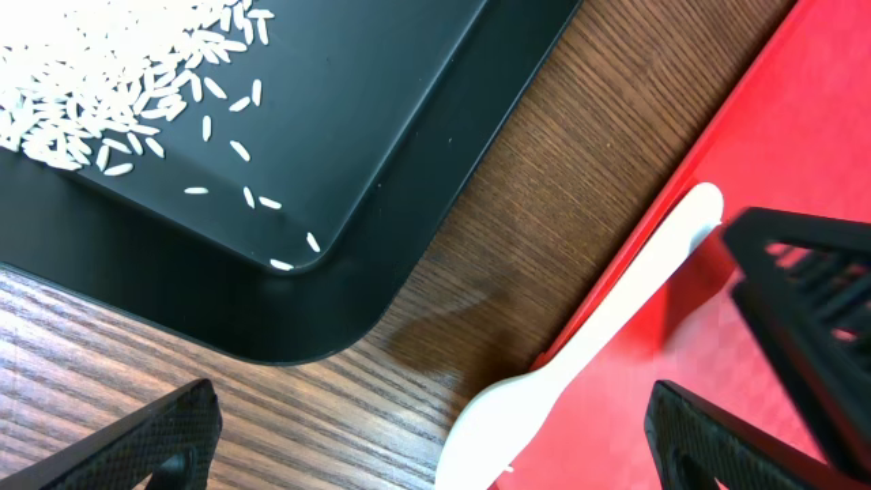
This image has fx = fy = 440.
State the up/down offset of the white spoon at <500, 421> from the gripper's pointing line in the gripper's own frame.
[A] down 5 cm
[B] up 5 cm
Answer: [A]
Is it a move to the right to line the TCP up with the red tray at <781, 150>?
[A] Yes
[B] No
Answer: [A]
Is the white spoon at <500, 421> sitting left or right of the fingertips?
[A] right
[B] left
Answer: [A]
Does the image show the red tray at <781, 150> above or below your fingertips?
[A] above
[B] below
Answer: [A]
